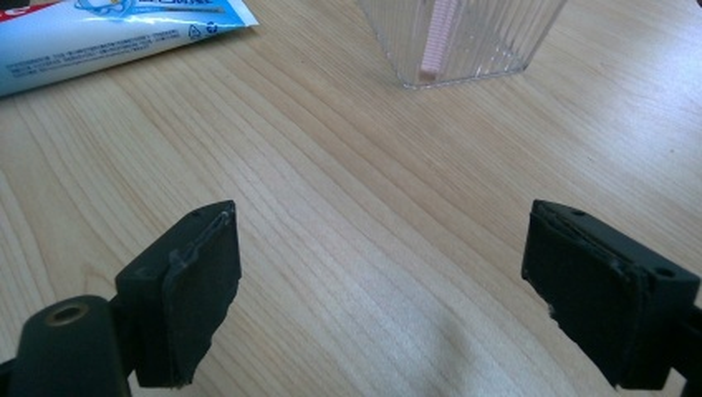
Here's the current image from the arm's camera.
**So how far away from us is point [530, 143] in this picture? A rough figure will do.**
0.18 metres or so.

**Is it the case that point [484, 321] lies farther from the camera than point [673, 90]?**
No.

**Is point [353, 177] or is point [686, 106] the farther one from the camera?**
Point [686, 106], it's more distant.

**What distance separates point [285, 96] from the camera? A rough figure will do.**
The depth is 0.20 metres.

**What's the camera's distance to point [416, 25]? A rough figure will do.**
Somewhere near 0.17 metres.

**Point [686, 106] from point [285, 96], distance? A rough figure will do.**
About 0.22 metres, straight-line.

